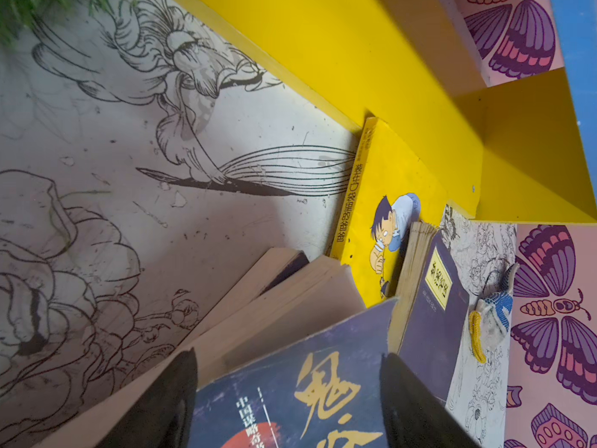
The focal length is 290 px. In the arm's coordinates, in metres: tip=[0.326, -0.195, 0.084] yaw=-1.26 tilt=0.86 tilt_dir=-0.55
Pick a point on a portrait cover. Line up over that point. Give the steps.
Portrait cover: pixel (293, 421)
Going straight down, the gripper lands at: (230, 339)
Offset right in the picture ≈ 0.029 m
Offset up in the picture ≈ -0.040 m
Picture right, in the arm's axes = (cos(yaw), sin(yaw)) = (cos(-1.26), sin(-1.26)) = (0.306, -0.952)
Picture up, in the arm's axes = (-sin(yaw), cos(yaw)) = (0.952, 0.306)
Move = offset right × picture right + offset up × picture up = 0.029 × (0.306, -0.952) + (-0.040) × (0.952, 0.306) = (-0.029, -0.040) m
Target = tip + move = (0.326, -0.195) + (-0.029, -0.040) = (0.297, -0.235) m
Distance to move = √((-0.029)² + (-0.040)²) = 0.049 m
Lined up to begin with (within 0.02 m)? 0.049 ≥ 0.02, so no
